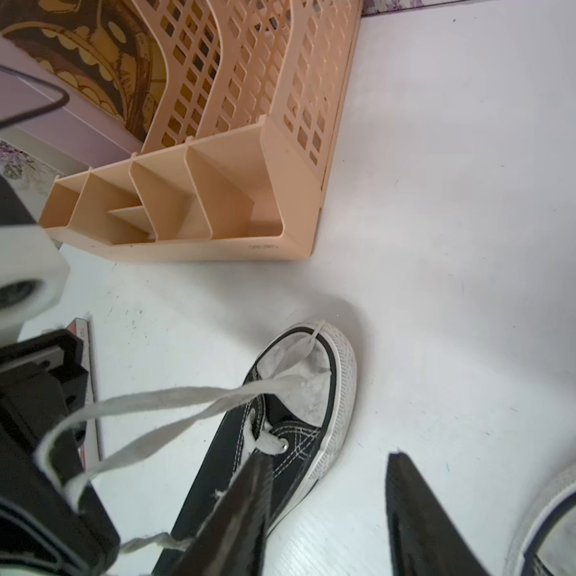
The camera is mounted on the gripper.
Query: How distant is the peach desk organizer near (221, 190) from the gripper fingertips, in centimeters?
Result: Approximately 26.4 centimeters.
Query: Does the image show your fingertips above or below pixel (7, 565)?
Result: Above.
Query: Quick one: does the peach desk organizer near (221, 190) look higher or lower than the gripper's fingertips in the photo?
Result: Higher.
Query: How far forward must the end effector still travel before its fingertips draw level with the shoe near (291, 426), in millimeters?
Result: Approximately 85 millimeters.
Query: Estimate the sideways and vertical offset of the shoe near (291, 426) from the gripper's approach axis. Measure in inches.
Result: Left 0.8 inches, then down 3.1 inches.
